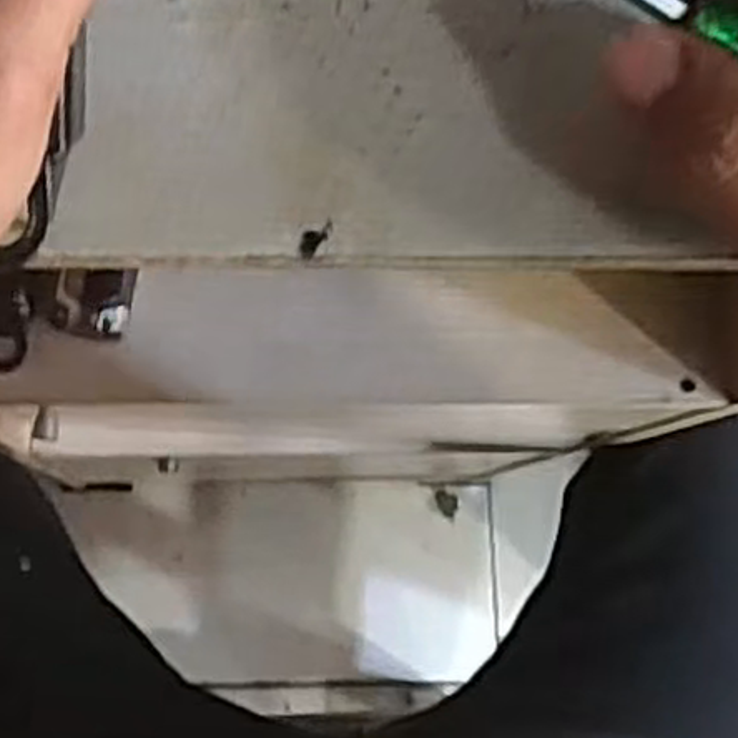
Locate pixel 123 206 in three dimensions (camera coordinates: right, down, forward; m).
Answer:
(-0.060, -0.040, 0.285)

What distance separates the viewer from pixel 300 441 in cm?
83.5

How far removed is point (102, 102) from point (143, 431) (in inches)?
21.51

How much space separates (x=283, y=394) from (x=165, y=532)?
365 millimetres

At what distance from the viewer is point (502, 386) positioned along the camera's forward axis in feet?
1.895

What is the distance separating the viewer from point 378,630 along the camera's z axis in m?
1.147

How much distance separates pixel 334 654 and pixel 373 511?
0.458 ft

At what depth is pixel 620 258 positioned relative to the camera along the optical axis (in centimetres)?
29.3

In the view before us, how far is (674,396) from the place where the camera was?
56.9 cm

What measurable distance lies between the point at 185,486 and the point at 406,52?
887 mm

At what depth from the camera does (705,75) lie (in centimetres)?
23.0

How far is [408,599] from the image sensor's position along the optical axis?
115.5 cm

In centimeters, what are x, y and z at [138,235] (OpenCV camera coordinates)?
(-5.7, -3.3, 28.5)

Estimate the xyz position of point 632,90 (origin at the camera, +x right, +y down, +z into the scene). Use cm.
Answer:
(5.1, -5.5, 24.1)

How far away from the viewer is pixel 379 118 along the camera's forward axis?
0.294 meters

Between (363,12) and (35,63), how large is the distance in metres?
0.106

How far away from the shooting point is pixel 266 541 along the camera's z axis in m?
1.132

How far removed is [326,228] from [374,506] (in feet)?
2.892

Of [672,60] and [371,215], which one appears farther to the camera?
[371,215]
